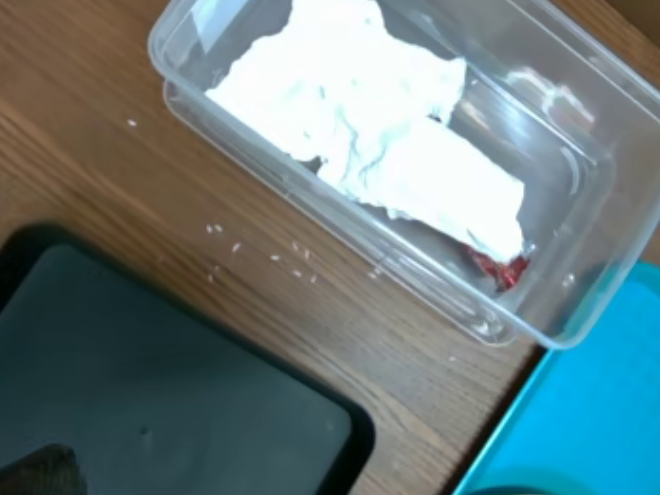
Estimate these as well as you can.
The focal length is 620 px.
Pushing the black tray at <114, 414> rightward: does that bring it nearer the image centre? Answer: yes
For the longest reach from an image edge to the black tray at <114, 414>, should the arm enter from the right or left edge? Answer: right
